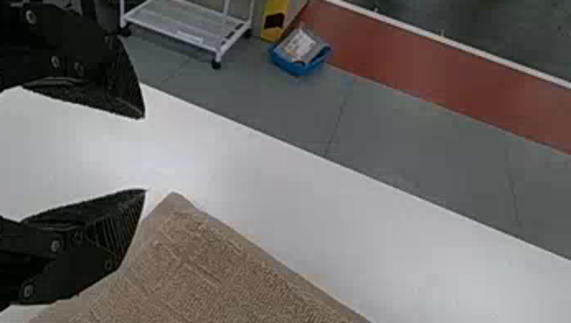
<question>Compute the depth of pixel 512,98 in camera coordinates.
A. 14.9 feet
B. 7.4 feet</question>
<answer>B</answer>
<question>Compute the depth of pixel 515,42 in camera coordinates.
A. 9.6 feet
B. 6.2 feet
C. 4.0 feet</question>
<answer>A</answer>
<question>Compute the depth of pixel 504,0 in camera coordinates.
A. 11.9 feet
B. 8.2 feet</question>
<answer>A</answer>
